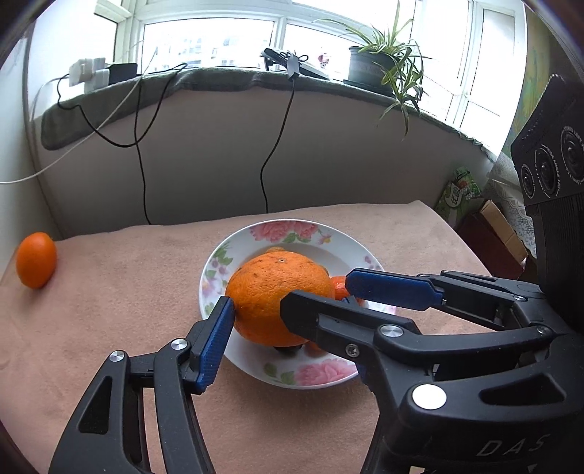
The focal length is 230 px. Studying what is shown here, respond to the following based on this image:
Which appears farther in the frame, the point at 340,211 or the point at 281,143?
the point at 281,143

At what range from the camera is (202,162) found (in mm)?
353

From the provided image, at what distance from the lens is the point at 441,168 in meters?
0.586

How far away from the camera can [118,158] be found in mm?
284

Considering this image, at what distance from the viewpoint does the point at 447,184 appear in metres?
0.654

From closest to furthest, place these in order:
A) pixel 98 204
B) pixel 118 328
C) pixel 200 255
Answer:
1. pixel 118 328
2. pixel 200 255
3. pixel 98 204

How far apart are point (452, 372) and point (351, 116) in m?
0.461

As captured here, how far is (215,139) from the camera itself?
33.6 centimetres

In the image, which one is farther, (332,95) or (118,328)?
(332,95)

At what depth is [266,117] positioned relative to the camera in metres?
0.342

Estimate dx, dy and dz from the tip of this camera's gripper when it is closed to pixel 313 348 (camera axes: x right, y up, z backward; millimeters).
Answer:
(21, -51, -37)

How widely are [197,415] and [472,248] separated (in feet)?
2.894

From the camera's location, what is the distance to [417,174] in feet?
1.868

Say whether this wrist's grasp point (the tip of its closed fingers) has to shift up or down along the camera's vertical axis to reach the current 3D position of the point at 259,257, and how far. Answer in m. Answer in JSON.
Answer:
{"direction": "up", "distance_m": 0.025}

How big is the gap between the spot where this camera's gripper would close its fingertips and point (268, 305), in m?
0.018

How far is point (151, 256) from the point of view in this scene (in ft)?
0.729

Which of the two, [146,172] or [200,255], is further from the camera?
[146,172]

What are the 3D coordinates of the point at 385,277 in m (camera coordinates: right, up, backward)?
(0.055, -0.019, -0.117)

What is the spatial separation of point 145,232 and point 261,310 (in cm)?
22.1

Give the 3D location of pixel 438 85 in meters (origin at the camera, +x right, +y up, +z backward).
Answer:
(1.165, 1.214, -1.105)

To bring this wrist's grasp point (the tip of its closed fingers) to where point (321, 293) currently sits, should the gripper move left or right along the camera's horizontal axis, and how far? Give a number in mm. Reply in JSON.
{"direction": "right", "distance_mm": 20}

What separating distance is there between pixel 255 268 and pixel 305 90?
1.145 feet

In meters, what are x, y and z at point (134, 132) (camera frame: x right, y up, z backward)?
(-0.251, 0.181, -0.271)

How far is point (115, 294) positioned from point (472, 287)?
0.292m

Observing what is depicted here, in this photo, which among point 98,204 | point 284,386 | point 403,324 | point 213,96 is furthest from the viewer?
point 98,204

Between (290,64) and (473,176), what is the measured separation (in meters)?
0.878

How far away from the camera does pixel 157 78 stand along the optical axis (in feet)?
0.771
